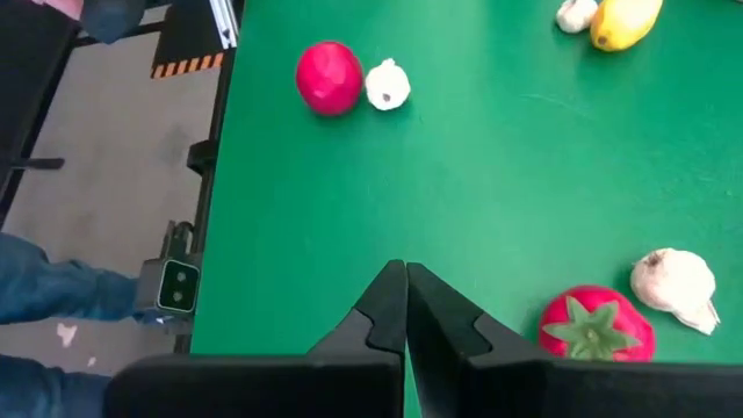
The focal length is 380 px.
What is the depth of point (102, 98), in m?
1.805
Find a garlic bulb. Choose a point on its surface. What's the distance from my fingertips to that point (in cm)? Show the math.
Where the fingertips would meet: at (408, 275), depth ≈ 10.9 cm
Garlic bulb: at (676, 285), depth ≈ 24.2 cm
Forward = object depth − fingertip depth = 24.2 − 10.9 = 13.3 cm
Right of the fingertips ≈ 18.7 cm
Down from the fingertips ≈ 2.9 cm
Total distance = √(forward² + right² + down²) = √(13.3² + 18.7² + 2.9²) = 23.1 cm
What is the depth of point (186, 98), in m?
1.677
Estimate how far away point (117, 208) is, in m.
1.530
